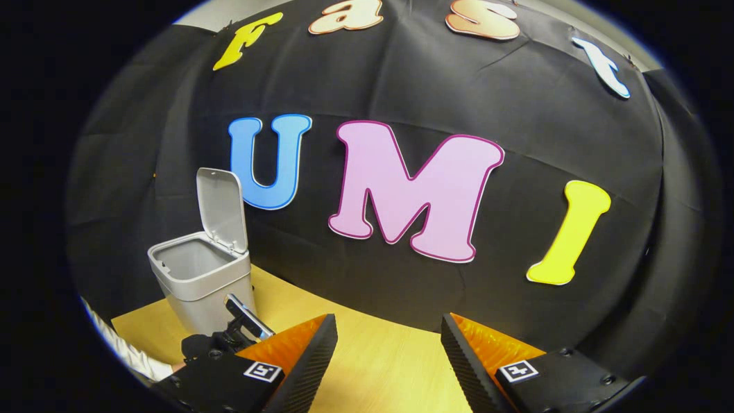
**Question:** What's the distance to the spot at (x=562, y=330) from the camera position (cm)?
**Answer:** around 36.4 cm

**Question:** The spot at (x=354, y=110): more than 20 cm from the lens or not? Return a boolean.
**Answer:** true

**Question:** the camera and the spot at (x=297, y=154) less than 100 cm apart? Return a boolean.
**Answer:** true

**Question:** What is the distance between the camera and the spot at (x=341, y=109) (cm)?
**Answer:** around 49.0 cm

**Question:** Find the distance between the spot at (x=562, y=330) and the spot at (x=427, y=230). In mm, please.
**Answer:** around 587 mm

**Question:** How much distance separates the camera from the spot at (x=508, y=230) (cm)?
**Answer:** around 39.6 cm

